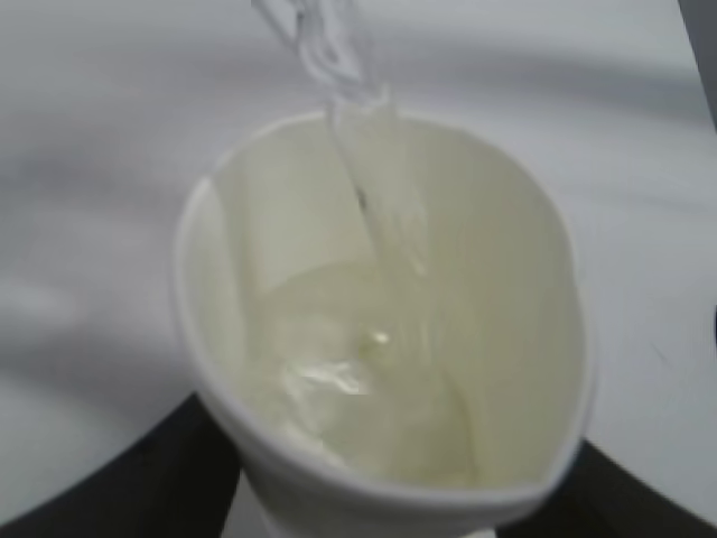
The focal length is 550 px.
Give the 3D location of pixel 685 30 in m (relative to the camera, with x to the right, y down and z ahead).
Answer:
(0.258, -0.174, 0.438)

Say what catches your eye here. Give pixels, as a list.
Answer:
- shallow pool (347, 380)

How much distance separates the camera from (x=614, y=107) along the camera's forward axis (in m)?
0.348

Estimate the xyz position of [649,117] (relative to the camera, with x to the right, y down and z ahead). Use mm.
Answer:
(178, -82, 341)

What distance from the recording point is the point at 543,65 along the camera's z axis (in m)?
0.384

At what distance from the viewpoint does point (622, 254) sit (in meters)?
0.252

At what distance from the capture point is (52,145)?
0.293 metres

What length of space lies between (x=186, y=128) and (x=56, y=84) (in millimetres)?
97

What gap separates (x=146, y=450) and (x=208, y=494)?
1.7 cm

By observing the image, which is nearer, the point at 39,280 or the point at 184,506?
the point at 184,506

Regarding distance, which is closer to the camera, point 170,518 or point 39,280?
point 170,518

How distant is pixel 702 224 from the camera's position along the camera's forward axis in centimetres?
27.0

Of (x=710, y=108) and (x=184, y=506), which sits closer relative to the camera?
(x=184, y=506)

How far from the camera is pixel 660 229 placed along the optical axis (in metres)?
0.266

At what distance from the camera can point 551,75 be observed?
0.374m

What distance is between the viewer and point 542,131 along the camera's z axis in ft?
1.062

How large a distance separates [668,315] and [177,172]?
0.235 m

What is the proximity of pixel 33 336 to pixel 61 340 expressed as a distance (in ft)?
0.035
